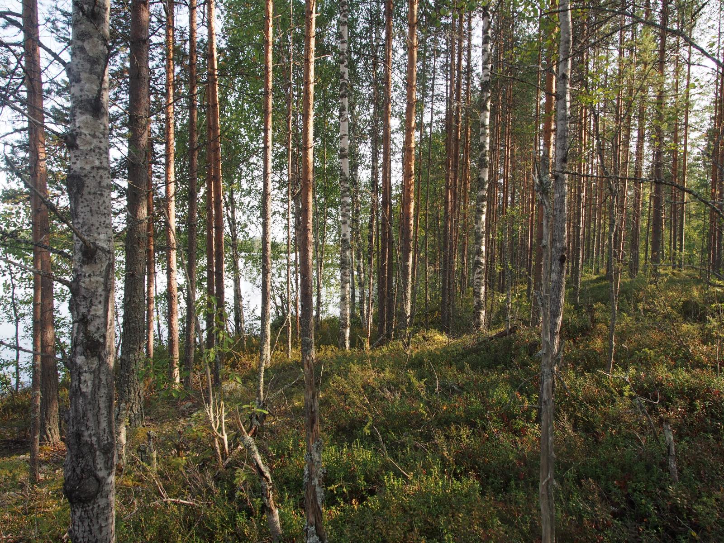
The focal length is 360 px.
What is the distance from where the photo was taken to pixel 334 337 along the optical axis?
13.8 m

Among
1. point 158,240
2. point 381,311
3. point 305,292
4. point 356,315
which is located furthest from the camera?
point 356,315

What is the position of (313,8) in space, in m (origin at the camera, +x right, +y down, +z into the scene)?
(-0.89, -4.81, 6.61)

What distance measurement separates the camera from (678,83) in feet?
42.8

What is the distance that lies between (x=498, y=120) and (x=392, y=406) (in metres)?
12.5

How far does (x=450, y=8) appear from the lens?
5039 millimetres

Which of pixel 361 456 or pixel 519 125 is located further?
pixel 519 125

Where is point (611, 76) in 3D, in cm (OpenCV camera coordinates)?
(352, -275, 509)

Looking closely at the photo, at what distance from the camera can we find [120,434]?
16.3 feet

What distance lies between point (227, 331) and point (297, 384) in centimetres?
492

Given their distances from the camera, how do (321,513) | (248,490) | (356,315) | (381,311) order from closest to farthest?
(321,513)
(248,490)
(381,311)
(356,315)

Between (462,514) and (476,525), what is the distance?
0.59 feet

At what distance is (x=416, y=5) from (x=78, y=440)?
1054 centimetres

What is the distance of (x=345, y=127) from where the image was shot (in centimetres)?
973

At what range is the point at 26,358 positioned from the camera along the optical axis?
14633 millimetres

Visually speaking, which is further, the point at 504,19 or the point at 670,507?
the point at 504,19

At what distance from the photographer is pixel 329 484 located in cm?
475

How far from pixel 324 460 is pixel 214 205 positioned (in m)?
6.92

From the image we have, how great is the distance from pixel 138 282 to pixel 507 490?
5.56 m

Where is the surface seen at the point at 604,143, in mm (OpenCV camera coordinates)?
(8521, -4511, 12695)

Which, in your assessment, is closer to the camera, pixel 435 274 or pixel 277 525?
pixel 277 525

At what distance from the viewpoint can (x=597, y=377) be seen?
5.66 m

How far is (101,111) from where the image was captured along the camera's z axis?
2297 mm
